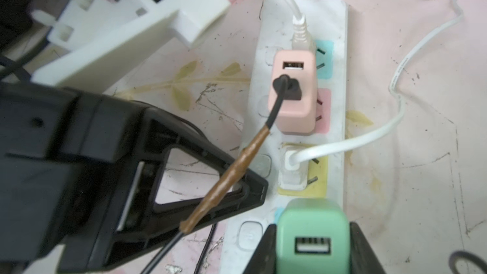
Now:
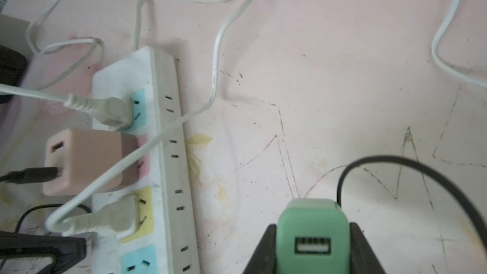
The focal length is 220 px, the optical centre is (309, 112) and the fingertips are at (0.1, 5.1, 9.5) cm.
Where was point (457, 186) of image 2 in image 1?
out of view
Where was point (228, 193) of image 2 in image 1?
[383, 188]
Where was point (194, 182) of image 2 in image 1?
[346, 160]
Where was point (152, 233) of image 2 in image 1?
[322, 198]
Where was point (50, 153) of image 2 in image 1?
[281, 68]
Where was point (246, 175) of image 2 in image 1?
[407, 178]
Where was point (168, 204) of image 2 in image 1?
[343, 175]
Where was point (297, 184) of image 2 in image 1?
[466, 212]
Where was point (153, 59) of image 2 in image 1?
[347, 17]
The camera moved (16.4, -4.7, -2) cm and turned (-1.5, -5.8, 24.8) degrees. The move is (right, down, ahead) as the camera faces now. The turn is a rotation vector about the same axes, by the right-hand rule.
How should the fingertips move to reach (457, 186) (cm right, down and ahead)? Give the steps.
Match in image 1: out of view, so can't triangulate
Depth by eye ≈ 14.8 cm
Right of the camera ≈ 10.0 cm
Down from the camera ≈ 4.7 cm
Offset = (right, down, depth) − fingertips = (10.0, 4.7, 14.8) − (0.1, 5.1, 9.5) = (9.9, -0.4, 5.3) cm
Between the fingers? no
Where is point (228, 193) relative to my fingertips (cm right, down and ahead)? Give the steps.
Match in image 1: (383, 188)
Lens distortion: small
With the camera's turn undone = (383, 188) rotated by (1.5, 5.8, -24.8) degrees = (433, 141)
Shift in x = 433 − 228 = 205 px
Pixels from centre = 433 − 309 = 124 px
Depth = (focal length × move right − pixels from centre × move ahead) / shift = (220 × 16.4 − 124 × (-2)) / 205 = (3608 − (-248)) / 205 = 3856 / 205 = 18.8 cm
Right of the camera ≈ -7.0 cm
Down from the camera ≈ 6.5 cm
Offset = (right, down, depth) − fingertips = (-7.0, 6.5, 18.8) − (0.1, 5.1, 9.5) = (-7.1, 1.4, 9.3) cm
Between the fingers? no
